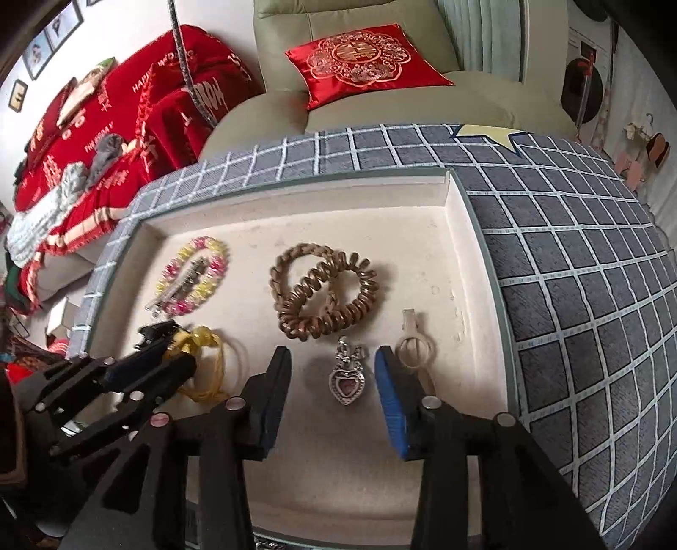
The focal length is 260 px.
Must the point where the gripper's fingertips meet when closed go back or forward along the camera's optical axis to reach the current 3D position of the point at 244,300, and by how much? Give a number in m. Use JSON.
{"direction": "forward", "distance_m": 0.038}

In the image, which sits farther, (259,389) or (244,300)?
(244,300)

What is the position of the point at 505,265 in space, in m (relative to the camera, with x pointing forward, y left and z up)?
(0.147, -0.117, 0.016)

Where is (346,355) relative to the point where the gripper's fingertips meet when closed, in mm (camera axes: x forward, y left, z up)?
(3, -7, 2)

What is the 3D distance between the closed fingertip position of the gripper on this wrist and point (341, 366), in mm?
5

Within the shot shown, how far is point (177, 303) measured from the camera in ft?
0.558

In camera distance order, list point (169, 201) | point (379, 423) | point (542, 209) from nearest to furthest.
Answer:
point (379, 423), point (542, 209), point (169, 201)

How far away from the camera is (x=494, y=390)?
0.098 m

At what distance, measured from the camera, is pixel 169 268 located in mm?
190

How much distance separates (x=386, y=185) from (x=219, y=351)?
15.6 cm

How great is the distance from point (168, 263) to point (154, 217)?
52 millimetres

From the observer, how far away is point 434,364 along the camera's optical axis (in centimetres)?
12.6

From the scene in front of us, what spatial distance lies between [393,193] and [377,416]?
0.146 metres

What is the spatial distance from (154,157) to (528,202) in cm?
87.6

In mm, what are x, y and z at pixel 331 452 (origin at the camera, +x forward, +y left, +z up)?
(113, 0, -83)

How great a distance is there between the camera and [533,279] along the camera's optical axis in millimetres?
137

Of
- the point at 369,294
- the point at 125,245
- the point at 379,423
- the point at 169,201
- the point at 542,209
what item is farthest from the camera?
the point at 169,201

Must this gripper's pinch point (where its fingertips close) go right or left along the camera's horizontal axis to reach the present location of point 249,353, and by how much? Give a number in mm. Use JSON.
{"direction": "left", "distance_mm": 50}

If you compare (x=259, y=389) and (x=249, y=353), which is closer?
(x=259, y=389)

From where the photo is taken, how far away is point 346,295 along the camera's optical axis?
153 millimetres

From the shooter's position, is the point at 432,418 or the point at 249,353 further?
the point at 249,353

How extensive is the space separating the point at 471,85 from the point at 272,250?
0.759 meters

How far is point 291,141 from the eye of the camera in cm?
27.5

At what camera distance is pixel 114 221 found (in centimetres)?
73.4

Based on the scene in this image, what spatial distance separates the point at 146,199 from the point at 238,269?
25.9cm

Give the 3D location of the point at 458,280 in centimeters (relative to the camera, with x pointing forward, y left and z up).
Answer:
(14.8, -7.8, 0.5)

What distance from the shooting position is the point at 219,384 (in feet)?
0.453
